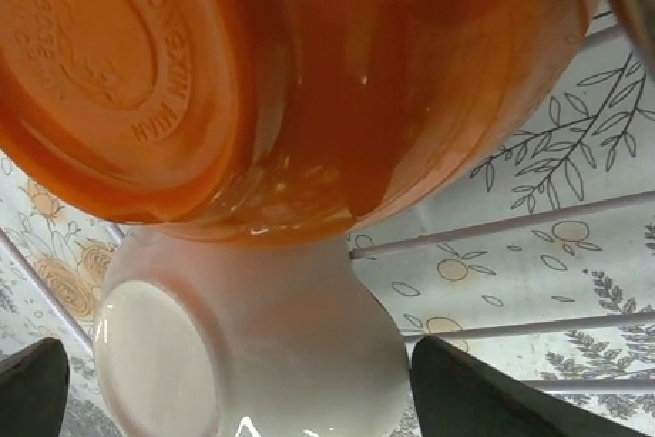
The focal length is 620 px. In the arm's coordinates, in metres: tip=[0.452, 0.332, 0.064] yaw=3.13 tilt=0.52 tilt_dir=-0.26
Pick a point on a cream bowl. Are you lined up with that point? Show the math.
Cream bowl: pixel (195, 375)
Spot straight below the gripper: (238, 348)
Error right in the picture ≈ -0.006 m
Error up in the picture ≈ -0.002 m
Picture right, in the arm's axes = (cos(yaw), sin(yaw)) = (cos(3.13), sin(3.13)) = (-1.000, 0.012)
Picture up, in the arm's axes = (-sin(yaw), cos(yaw)) = (-0.012, -1.000)
Move = error right * picture right + error up * picture up = -0.006 * (-1.000, 0.012) + (-0.002) * (-0.012, -1.000) = (0.006, 0.002) m
New position = tip + move = (0.452, 0.332) + (0.006, 0.002) = (0.458, 0.334) m
Length of the move = sqrt(0.006^2 + 0.002^2) = 0.006 m
Lined up (within 0.02 m)? 0.006 < 0.02, so yes
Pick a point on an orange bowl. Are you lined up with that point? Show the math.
Orange bowl: pixel (229, 67)
Spot straight below the gripper: (238, 348)
Error right in the picture ≈ 0.014 m
Error up in the picture ≈ 0.084 m
Picture right, in the arm's axes = (cos(yaw), sin(yaw)) = (cos(3.13), sin(3.13)) = (-1.000, 0.012)
Picture up, in the arm's axes = (-sin(yaw), cos(yaw)) = (-0.012, -1.000)
Move = error right * picture right + error up * picture up = 0.014 * (-1.000, 0.012) + 0.084 * (-0.012, -1.000) = (-0.015, -0.084) m
New position = tip + move = (0.452, 0.332) + (-0.015, -0.084) = (0.437, 0.248) m
Length of the move = sqrt((-0.015)^2 + (-0.084)^2) = 0.085 m
Lined up (within 0.02 m)? 0.085 >= 0.02, so no
